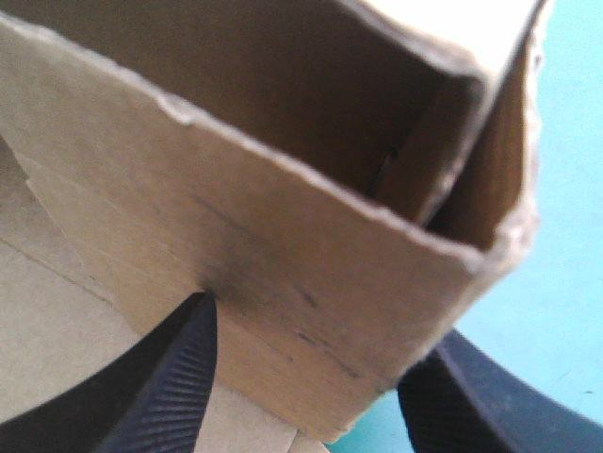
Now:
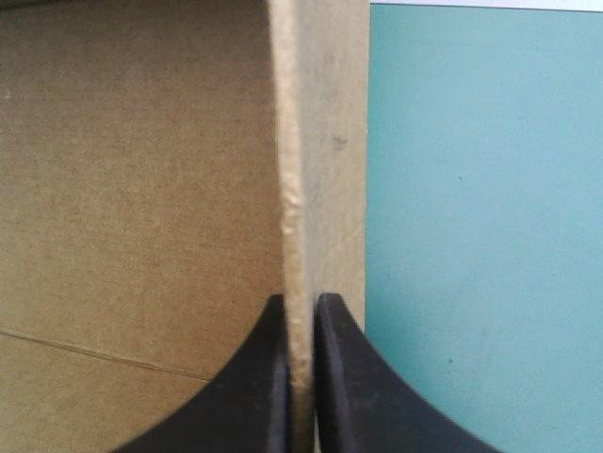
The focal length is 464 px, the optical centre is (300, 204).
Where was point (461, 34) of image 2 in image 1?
out of view
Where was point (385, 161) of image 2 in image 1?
out of view
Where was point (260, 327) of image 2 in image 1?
on the gripper
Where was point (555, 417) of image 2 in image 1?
out of view
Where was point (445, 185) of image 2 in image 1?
out of view
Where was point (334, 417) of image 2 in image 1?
on the gripper
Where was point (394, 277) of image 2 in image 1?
out of view
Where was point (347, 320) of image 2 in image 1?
on the gripper
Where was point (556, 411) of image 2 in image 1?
out of view
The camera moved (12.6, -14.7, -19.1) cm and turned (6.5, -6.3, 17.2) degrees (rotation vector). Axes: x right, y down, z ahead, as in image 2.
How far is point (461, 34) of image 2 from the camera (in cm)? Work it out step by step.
Same point in image 1: out of view, so can't triangulate
Depth by eye: about 51.8 cm
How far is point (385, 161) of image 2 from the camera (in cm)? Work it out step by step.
Same point in image 1: out of view, so can't triangulate
Depth by eye: about 49.0 cm
